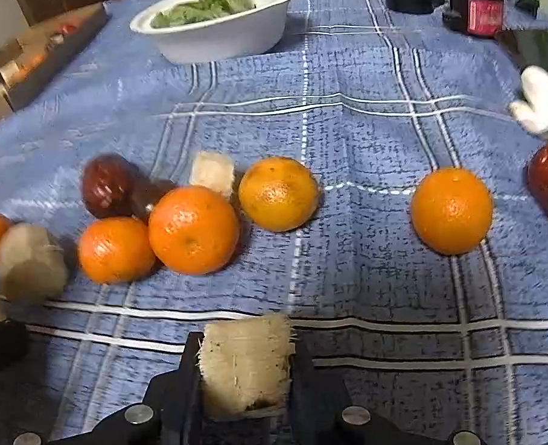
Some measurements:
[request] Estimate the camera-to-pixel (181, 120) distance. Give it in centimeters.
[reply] 24.0
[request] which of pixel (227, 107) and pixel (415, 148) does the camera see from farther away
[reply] pixel (227, 107)
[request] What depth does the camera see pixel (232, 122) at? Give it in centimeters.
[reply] 22.8
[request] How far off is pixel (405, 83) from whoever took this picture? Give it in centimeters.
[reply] 23.7
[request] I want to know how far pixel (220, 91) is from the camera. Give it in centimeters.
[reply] 26.1
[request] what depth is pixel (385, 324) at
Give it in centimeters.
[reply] 12.9
